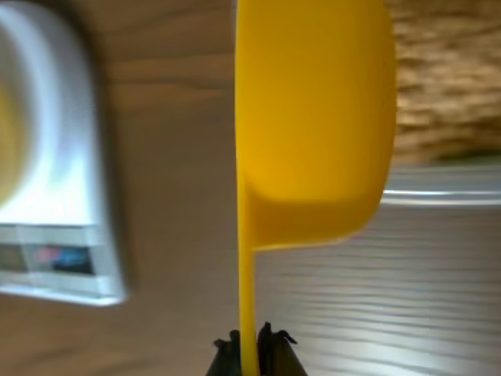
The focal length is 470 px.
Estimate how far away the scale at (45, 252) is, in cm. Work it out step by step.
Actual span: about 21.4 cm
Opposite edges: (1, 2), (53, 298)
Span in pixels = sqrt((53 - 1)^2 + (298 - 2)^2) = 301 px
Distance = focal length * actual span / span in pixels = 470 * 21.4 / 301 = 33.4 cm
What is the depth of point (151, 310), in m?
0.335
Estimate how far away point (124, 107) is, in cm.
31.4
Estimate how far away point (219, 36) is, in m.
0.270
